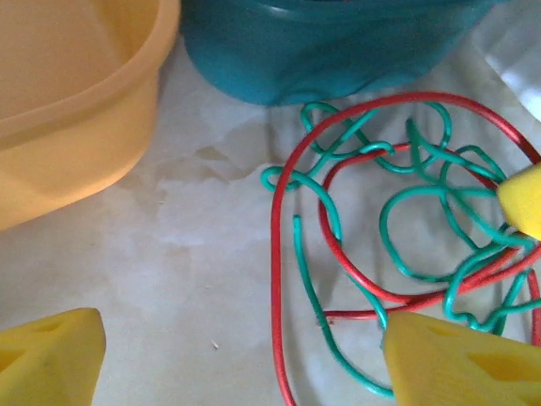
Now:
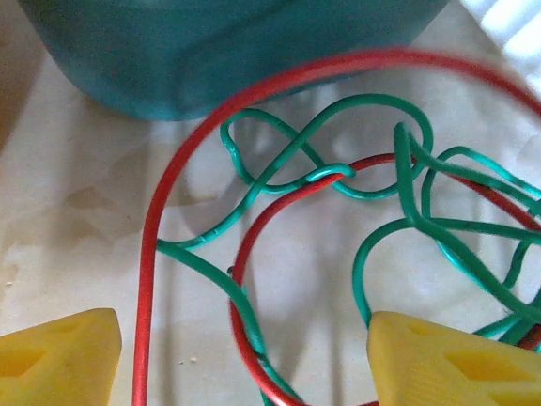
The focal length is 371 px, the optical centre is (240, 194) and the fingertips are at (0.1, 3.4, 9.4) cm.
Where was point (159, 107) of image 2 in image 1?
[262, 96]
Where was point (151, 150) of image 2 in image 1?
[251, 126]
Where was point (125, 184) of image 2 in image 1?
[234, 147]
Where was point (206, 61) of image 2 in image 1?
[306, 63]
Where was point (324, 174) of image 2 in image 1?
[372, 148]
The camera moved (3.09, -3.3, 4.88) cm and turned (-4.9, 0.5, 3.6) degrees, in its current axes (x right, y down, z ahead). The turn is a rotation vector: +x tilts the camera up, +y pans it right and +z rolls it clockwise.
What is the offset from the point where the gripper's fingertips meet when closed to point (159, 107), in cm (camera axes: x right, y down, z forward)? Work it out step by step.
In image 1: (262, 96)
Lens distortion: small
Without the rotation = (262, 96) rotated by (4.9, -0.5, -3.6) degrees = (252, 60)
Parallax in x = 252 - 159 = 93 px
Pixels from centre = 252 - 240 = 12 px
Depth = (focal length * move right - pixels from centre * move ahead) / parallax = (371 * 3.09 - 12 * 4.88) / 93 = (1146.39 - 58.56) / 93 = 1087.83 / 93 = 11.7 cm
Right of the camera = (x - centre x) * depth / focal length = (159 - 240) * 11.7 / 371 = -2.6 cm
Down from the camera = (y - centre y) * depth / focal length = (107 - 194) * 11.7 / 371 = -2.7 cm
From the fingertips = (right, down, depth) - fingertips = (-2.6, -2.7, 11.7) - (0.1, 3.4, 9.4) = (-2.7, -6.1, 2.3) cm
Between the fingers? no
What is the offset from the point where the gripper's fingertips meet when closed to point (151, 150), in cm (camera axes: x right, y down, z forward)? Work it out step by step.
In image 1: (251, 126)
Lens distortion: small
Without the rotation = (251, 126) rotated by (4.9, -0.5, -3.6) degrees = (243, 92)
Parallax in x = 243 - 151 = 92 px
Pixels from centre = 243 - 240 = 3 px
Depth = (focal length * move right - pixels from centre * move ahead) / parallax = (371 * 3.09 - 3 * 4.88) / 92 = (1146.39 - 14.64) / 92 = 1131.75 / 92 = 12.3 cm
Right of the camera = (x - centre x) * depth / focal length = (151 - 240) * 12.3 / 371 = -3.0 cm
Down from the camera = (y - centre y) * depth / focal length = (150 - 194) * 12.3 / 371 = -1.5 cm
From the fingertips = (right, down, depth) - fingertips = (-3.0, -1.5, 12.3) - (0.1, 3.4, 9.4) = (-3.1, -4.9, 2.9) cm
Between the fingers? no
